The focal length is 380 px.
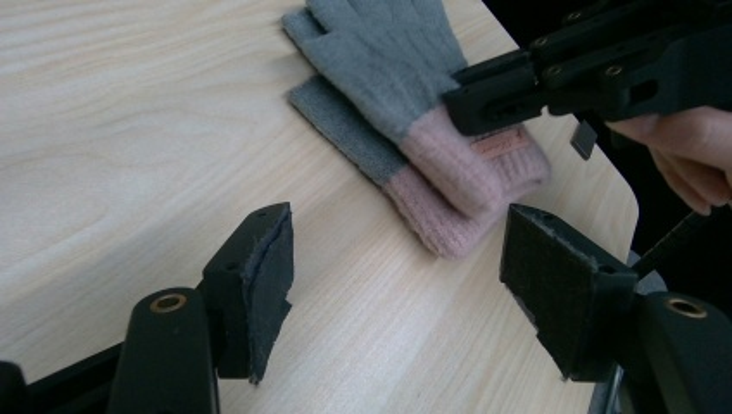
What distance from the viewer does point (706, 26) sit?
0.408 ft

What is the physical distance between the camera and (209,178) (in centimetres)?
15.2

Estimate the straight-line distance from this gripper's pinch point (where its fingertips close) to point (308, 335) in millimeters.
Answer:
64

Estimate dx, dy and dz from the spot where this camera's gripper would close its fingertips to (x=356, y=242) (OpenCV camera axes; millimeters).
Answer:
(-14, 9, 61)

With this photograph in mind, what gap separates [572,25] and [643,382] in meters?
0.171

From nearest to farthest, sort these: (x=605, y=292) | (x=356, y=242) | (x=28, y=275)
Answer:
(x=605, y=292), (x=28, y=275), (x=356, y=242)

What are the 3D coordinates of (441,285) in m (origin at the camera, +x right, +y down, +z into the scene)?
(0.038, 0.040, 0.190)

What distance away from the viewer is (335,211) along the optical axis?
0.175 meters

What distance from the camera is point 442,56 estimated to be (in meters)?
0.207

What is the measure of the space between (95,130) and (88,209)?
0.032m

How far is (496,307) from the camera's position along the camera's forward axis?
8.00 inches

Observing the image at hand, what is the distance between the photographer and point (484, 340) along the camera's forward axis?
0.191 meters

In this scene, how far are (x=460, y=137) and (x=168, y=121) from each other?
127mm

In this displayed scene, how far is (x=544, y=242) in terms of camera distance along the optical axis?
8.1cm

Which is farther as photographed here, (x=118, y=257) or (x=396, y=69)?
(x=396, y=69)

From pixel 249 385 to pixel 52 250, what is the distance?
0.254 feet

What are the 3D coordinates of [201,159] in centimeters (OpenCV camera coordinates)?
(-6.8, -2.0, 15.3)

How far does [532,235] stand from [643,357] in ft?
0.102

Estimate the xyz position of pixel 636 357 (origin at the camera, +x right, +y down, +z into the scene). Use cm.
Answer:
(4.7, 2.6, 6.4)

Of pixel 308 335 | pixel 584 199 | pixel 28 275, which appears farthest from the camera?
pixel 584 199

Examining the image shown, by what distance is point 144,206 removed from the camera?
0.446ft

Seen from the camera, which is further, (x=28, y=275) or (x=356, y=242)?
(x=356, y=242)

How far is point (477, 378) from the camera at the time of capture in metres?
0.180

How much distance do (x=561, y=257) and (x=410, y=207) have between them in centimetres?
10.8

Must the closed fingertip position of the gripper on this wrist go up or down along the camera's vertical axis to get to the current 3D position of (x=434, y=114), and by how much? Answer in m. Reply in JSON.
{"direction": "up", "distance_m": 0.051}

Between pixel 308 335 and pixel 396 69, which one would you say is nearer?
pixel 308 335

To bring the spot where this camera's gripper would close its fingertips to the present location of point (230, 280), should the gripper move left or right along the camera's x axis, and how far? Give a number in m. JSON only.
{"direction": "left", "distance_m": 0.034}
